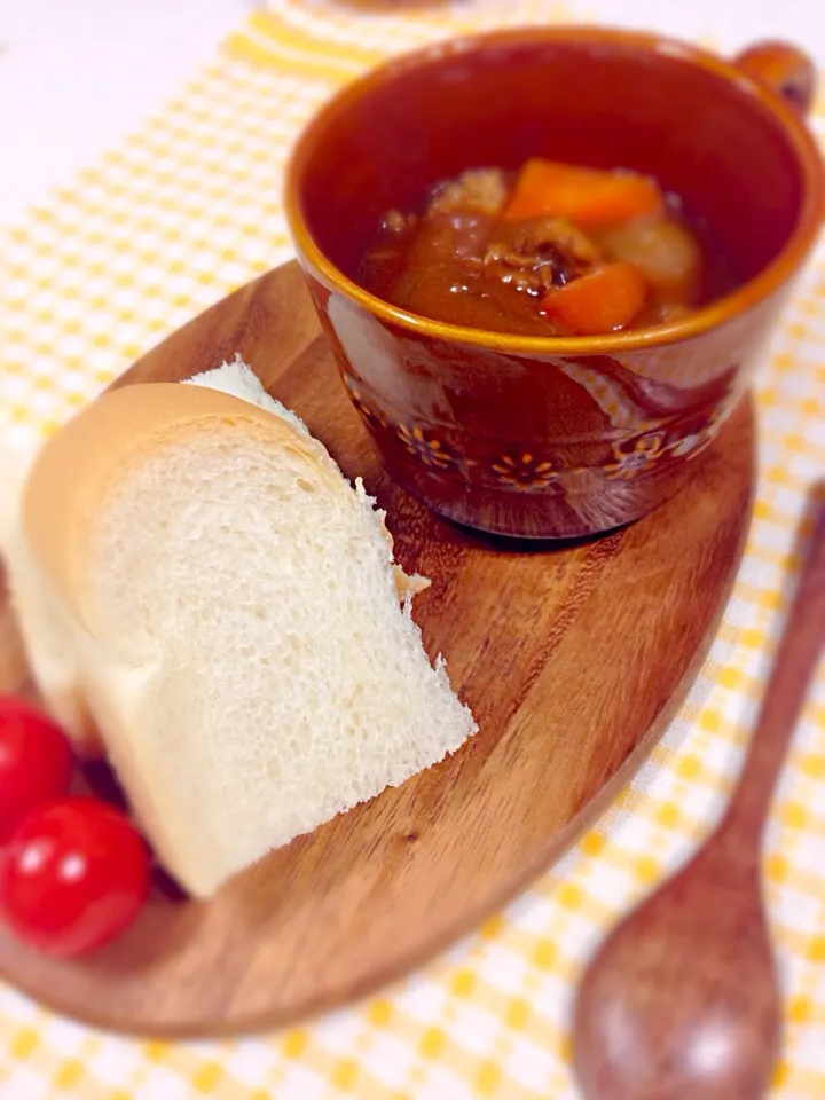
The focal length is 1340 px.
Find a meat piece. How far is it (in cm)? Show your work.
Position in the image: (541, 256)
Edge pixels: (485, 264), (596, 248)
Apparent span = sqrt((596 - 485)^2 + (264 - 248)^2) = 112 px
Physical span: about 2.5 cm
Depth = focal length * physical span / apparent span = 1340 * 2.5 / 112 = 29.9 cm
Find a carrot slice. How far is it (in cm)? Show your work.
Position in the image: (581, 194)
Edge pixels: (513, 191), (661, 197)
Apparent span = sqrt((661 - 513)^2 + (197 - 191)^2) = 148 px
Physical span: about 3.6 cm
Depth = focal length * physical span / apparent span = 1340 * 3.6 / 148 = 32.6 cm
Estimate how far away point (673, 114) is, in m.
0.315
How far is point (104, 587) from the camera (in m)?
0.250
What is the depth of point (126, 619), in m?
0.254
